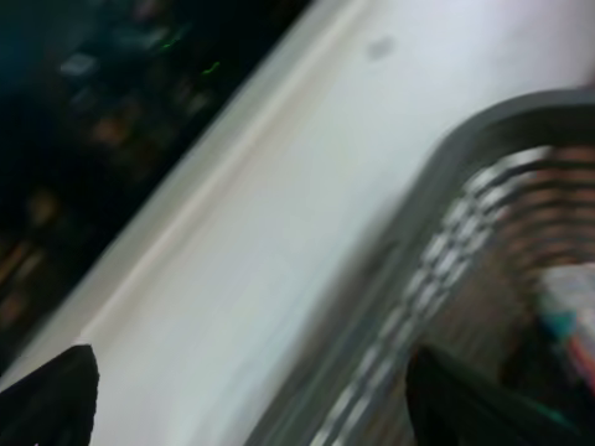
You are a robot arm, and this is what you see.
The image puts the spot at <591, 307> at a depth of 15 in.
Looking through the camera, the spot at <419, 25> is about 17 in away.
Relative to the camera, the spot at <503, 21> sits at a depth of 20 in.
